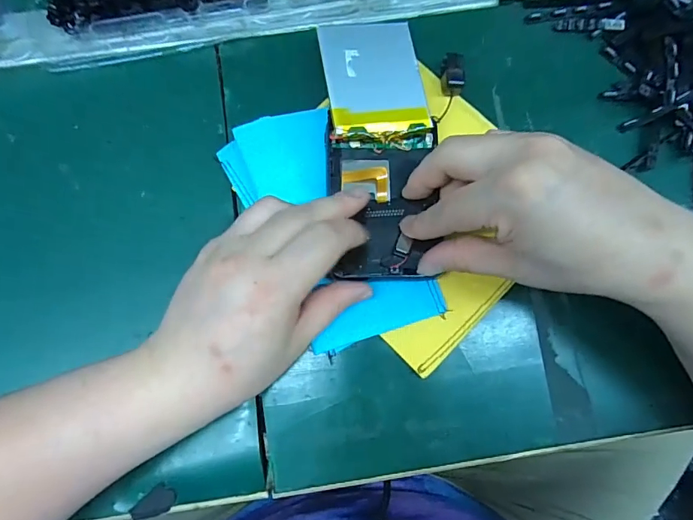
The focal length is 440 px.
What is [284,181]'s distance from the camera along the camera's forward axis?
279 millimetres

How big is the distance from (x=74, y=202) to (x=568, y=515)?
50.2 centimetres

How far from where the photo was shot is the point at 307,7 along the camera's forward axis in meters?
0.309

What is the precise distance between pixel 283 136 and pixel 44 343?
0.668ft

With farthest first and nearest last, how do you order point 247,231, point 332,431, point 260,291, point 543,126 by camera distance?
point 543,126 > point 332,431 > point 247,231 > point 260,291

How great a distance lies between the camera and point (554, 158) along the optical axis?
0.647 ft

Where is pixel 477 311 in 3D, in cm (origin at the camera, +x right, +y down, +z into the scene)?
(8.3, 3.2, 27.8)

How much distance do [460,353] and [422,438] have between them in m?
0.056

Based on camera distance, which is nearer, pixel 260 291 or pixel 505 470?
pixel 260 291

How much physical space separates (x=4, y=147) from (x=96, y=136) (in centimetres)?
6.2

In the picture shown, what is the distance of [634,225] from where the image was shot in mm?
196

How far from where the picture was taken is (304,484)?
261mm

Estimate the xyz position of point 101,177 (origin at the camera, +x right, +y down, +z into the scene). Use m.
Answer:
(-0.163, -0.055, 0.294)

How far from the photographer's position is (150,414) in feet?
0.707

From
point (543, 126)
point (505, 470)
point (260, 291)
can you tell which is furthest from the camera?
point (505, 470)

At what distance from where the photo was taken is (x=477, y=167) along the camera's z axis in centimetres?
22.3

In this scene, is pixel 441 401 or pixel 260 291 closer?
pixel 260 291

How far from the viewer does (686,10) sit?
0.943 ft

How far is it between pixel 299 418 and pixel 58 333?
0.166 metres

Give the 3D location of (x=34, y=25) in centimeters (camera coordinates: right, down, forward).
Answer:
(-20.9, -15.7, 29.5)

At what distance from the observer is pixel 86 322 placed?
0.288 m

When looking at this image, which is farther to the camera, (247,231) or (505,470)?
(505,470)

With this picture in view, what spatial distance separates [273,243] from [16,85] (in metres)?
0.243
